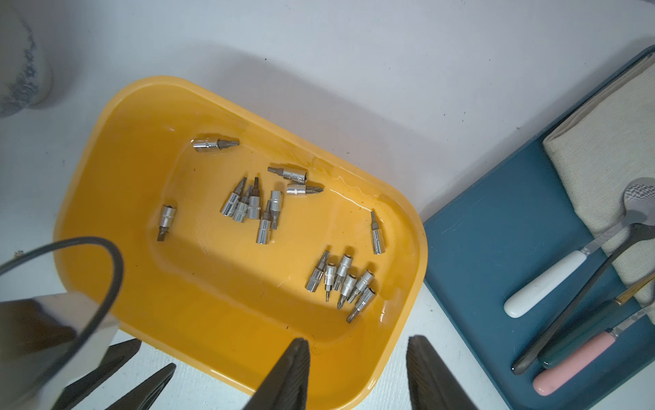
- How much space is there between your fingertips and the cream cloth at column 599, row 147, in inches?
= 10.7
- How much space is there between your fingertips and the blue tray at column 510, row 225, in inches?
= 8.4
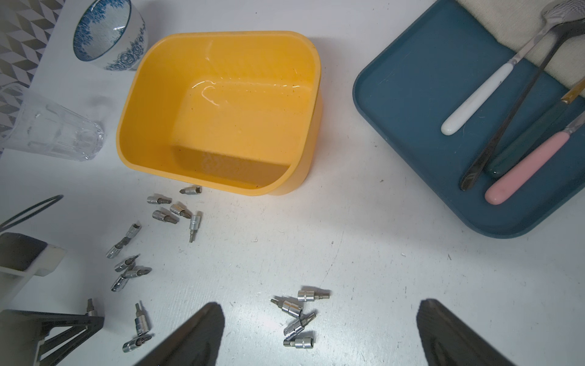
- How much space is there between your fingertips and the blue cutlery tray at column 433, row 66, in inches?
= 10.8
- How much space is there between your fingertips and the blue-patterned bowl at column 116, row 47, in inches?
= 17.1
